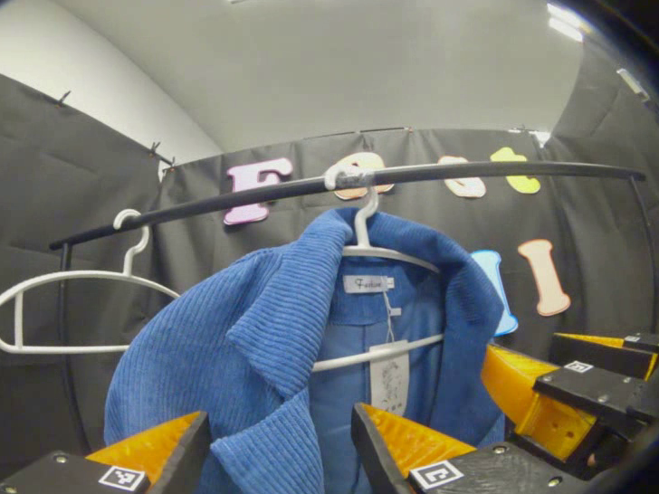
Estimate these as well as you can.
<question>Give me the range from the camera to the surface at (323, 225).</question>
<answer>8.4 in</answer>
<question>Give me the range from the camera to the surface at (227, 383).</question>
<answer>6.0 in</answer>
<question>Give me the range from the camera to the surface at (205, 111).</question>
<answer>84.7 in</answer>
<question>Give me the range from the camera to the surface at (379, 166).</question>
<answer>43.5 in</answer>
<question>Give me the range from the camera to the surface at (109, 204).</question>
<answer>35.4 in</answer>
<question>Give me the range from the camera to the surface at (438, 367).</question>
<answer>10.1 in</answer>
